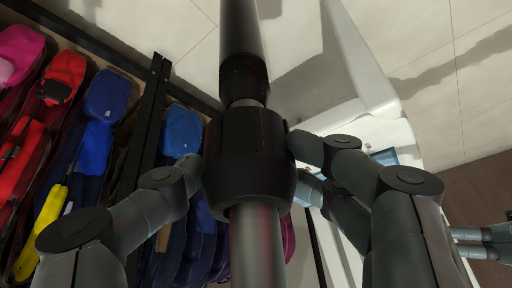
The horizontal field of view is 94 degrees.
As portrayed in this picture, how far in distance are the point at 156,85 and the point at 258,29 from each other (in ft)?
2.03

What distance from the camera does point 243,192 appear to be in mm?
98

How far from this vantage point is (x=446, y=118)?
1219 mm

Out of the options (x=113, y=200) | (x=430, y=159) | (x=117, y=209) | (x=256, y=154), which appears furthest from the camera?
(x=430, y=159)

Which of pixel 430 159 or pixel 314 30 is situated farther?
pixel 430 159

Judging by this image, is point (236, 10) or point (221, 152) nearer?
point (221, 152)

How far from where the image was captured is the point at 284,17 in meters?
0.72

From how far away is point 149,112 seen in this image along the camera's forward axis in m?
0.65

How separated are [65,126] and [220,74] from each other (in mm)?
649

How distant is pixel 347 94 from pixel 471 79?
0.52m

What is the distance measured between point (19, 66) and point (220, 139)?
0.64 metres

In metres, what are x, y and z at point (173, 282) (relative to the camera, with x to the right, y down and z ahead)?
(-0.232, 0.389, 0.670)

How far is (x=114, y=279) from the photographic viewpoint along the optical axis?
0.06 metres

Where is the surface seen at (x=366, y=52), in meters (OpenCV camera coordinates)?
(0.224, -0.185, 0.483)

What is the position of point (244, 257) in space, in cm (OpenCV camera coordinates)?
(-0.4, 4.4, 9.3)

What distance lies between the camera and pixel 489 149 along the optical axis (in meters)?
1.54

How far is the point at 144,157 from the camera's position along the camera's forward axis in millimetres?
582

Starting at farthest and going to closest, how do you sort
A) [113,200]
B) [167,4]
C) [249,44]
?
[113,200], [167,4], [249,44]

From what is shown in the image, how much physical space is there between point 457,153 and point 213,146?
1.96 m

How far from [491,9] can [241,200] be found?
1.09m

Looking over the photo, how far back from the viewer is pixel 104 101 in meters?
0.59

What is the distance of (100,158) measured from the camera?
54.3 cm

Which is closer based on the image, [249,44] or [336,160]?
[336,160]
